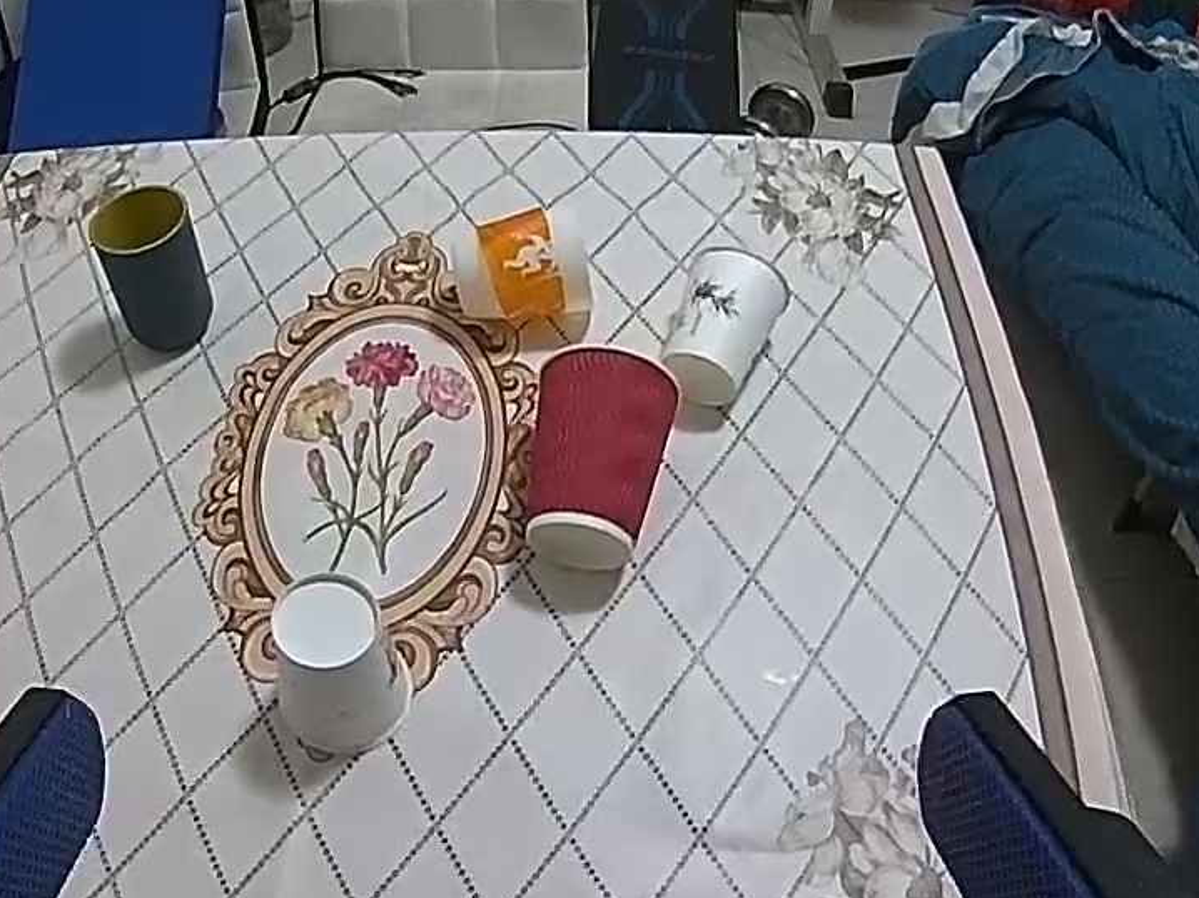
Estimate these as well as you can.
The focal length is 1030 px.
Suppose the image is cut down the middle and the two halves trade places. Would the plain white cup near column 336, row 661 then sit in the left-hand half?
Answer:
no
If a robot wrongly reported which side of the red ribbed cup near column 591, row 454 the dark green cup near column 149, row 267 is on, what did it report, right or left?
Answer:
right
In image terms, which way, left or right, should the gripper shift to go from the dark green cup near column 149, row 267 over to the plain white cup near column 336, row 661?
Answer:
right
